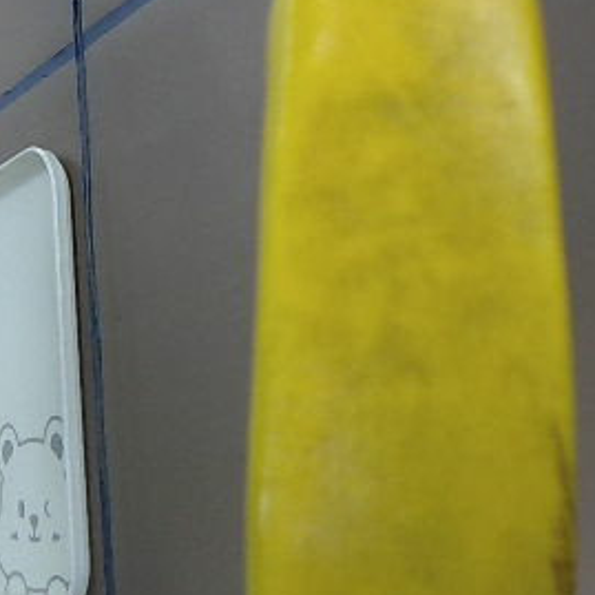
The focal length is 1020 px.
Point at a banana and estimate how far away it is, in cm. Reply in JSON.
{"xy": [414, 366], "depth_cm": 11.1}
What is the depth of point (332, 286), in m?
0.12
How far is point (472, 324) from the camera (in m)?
0.11
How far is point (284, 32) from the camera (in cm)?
13.0
